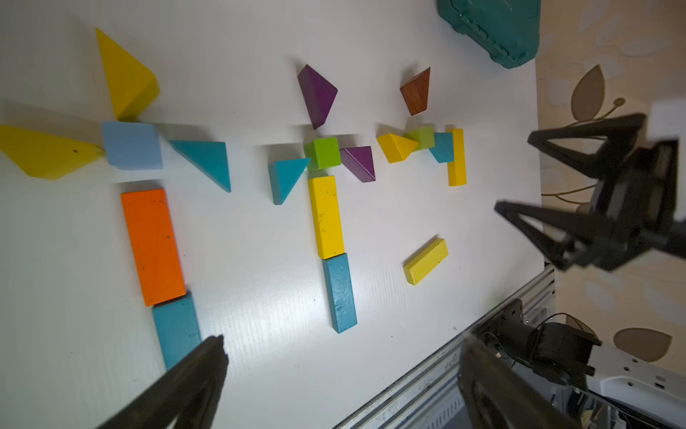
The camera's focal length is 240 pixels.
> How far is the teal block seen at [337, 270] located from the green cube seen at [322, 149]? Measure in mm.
Around 134 mm
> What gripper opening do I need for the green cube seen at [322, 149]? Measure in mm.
Around 38 mm
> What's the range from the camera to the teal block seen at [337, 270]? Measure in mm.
Around 290 mm
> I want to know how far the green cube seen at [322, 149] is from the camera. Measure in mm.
Around 259 mm
